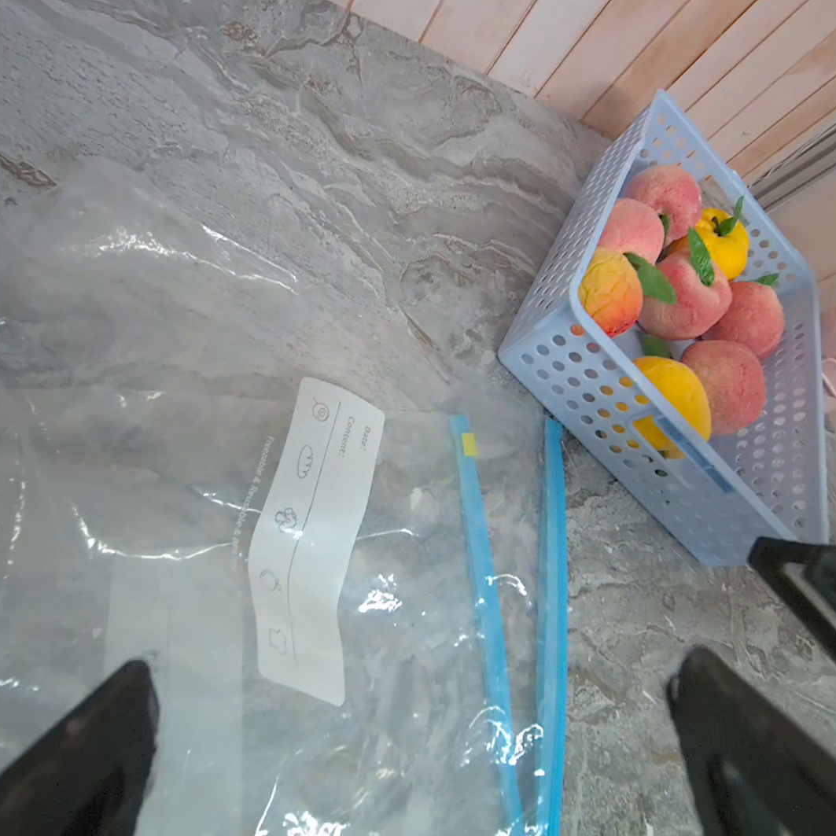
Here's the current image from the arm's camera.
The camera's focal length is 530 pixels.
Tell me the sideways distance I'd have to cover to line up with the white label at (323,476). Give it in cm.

left 4.9

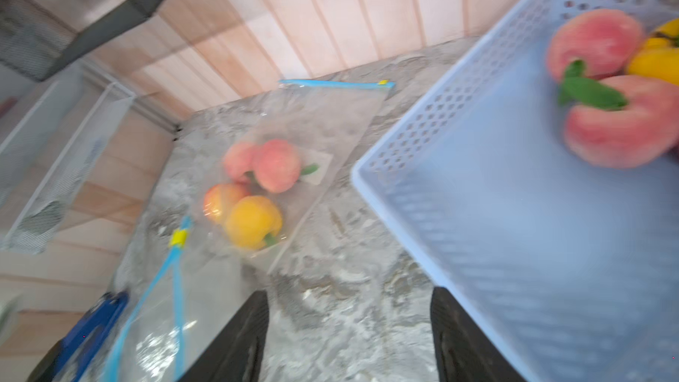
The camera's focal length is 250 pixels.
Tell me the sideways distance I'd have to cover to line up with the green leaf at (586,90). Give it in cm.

right 22.9

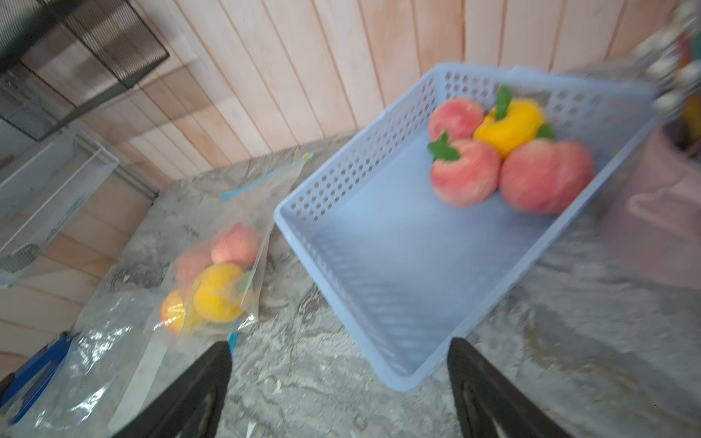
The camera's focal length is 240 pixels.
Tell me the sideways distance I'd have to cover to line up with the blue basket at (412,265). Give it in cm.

right 9.3

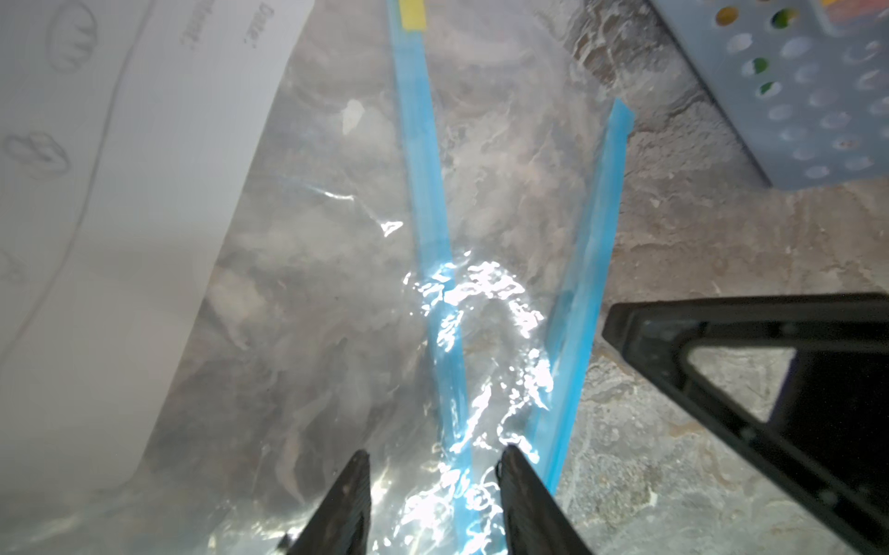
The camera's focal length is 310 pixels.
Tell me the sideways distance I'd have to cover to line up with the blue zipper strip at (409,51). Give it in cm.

left 1.1

